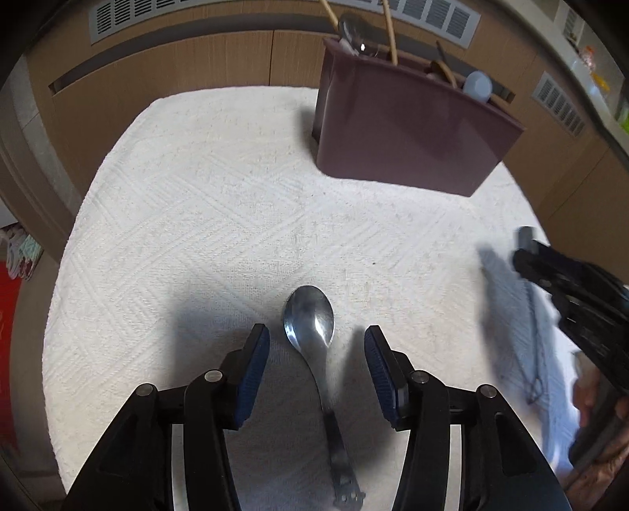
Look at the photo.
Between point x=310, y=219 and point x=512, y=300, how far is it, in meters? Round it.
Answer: roughly 0.19 meters
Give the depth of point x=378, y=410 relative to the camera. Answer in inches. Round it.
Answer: roughly 4 inches
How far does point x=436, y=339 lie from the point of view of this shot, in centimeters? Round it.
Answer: roughly 14 centimeters
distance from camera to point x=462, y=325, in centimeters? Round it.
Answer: roughly 14 centimeters
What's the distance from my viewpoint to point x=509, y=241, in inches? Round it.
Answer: roughly 8 inches
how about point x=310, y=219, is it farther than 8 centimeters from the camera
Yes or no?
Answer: yes
